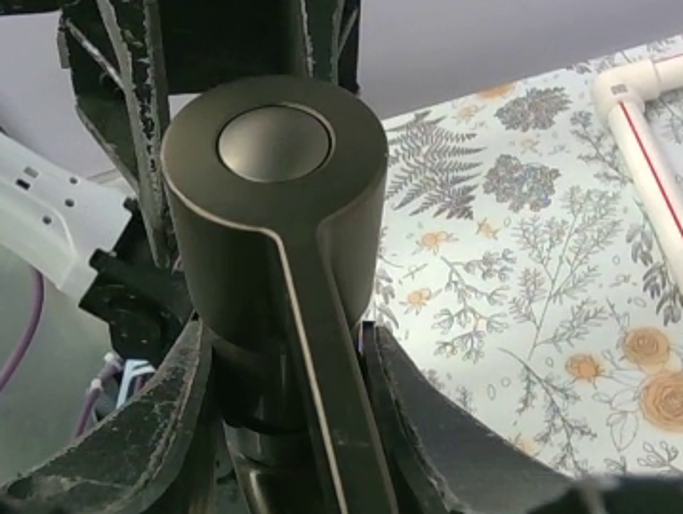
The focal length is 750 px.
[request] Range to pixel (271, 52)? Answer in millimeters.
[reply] Maybe 208 millimeters.
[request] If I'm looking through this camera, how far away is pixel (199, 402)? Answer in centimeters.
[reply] Depth: 10.2 centimeters.
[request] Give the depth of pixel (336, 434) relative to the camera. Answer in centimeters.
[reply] The depth is 8.1 centimeters.
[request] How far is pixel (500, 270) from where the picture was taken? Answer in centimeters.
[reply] About 54.6 centimeters from the camera.
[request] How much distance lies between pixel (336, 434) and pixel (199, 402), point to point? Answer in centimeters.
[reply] Straight line: 2.9 centimeters.
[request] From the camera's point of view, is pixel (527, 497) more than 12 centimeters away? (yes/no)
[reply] No.
